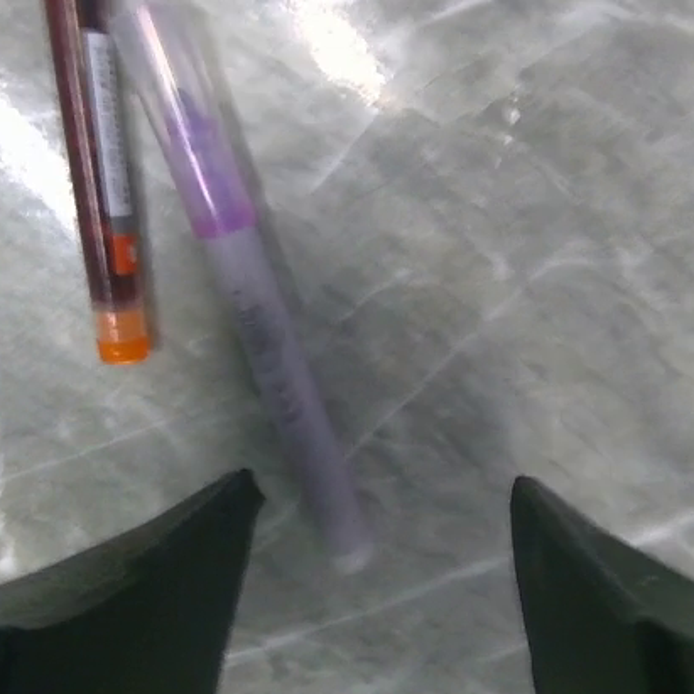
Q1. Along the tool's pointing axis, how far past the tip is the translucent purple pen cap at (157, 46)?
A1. 0.039 m

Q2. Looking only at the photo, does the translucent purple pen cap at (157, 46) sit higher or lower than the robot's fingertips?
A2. higher

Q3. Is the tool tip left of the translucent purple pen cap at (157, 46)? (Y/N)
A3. N

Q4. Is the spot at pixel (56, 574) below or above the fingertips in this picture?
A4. below

